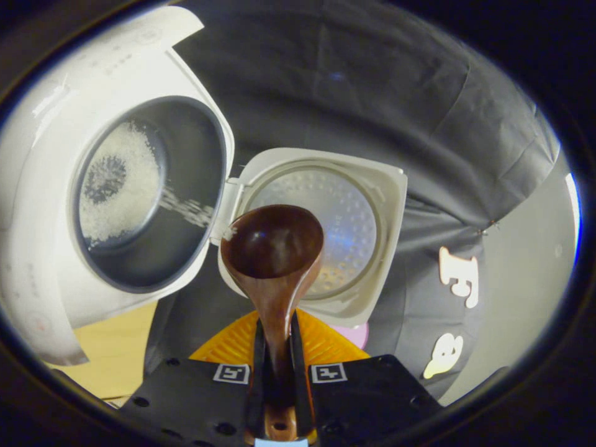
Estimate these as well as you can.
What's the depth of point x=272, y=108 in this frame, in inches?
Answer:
Approximately 18.7 in.
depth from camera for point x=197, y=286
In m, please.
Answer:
0.512 m.
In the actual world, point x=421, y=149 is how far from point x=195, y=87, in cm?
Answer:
Best guess: 61.1 cm.
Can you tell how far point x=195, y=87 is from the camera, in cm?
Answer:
Close to 13.4 cm.
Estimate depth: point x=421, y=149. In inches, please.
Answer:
I'd estimate 19.3 in.
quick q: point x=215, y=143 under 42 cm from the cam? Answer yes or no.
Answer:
yes
